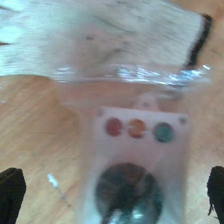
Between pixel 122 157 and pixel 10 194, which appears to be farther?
pixel 122 157

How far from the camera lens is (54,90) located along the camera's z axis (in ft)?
0.548

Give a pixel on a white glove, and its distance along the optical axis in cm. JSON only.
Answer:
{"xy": [96, 34], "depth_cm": 15.3}

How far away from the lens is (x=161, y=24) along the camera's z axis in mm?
145

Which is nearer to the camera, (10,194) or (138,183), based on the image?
(10,194)

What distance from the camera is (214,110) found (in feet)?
0.477

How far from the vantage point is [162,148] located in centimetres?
10.9

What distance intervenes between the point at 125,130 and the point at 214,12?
0.120m

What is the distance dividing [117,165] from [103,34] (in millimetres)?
99

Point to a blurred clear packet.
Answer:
[131,141]

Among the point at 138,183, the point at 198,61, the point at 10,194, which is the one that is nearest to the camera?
the point at 10,194

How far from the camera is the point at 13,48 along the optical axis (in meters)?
0.169

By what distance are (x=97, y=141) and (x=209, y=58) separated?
0.349ft

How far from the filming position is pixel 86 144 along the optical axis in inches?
6.27

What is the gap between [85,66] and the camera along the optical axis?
0.520 feet

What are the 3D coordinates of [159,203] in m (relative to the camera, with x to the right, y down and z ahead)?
(0.027, 0.051, 0.110)

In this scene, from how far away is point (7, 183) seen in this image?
3.30 inches

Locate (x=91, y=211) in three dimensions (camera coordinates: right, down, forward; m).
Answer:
(-0.013, 0.060, 0.118)

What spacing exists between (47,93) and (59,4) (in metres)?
0.075
